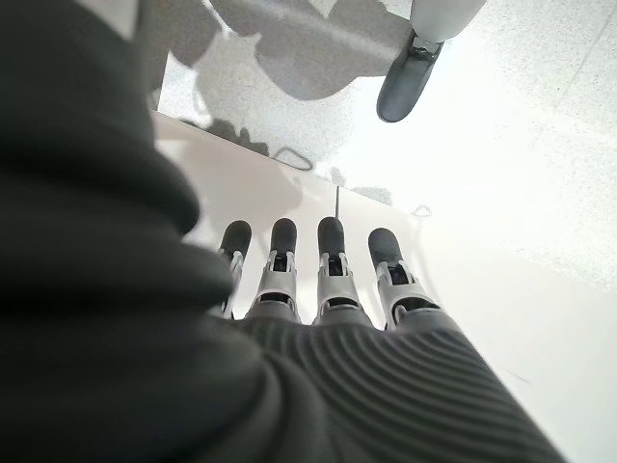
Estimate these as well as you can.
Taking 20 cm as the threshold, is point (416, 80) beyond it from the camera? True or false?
True
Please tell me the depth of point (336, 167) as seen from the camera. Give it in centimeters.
56.9 cm
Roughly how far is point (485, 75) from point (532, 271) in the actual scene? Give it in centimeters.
32.6 cm
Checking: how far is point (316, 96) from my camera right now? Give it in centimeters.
52.7 cm
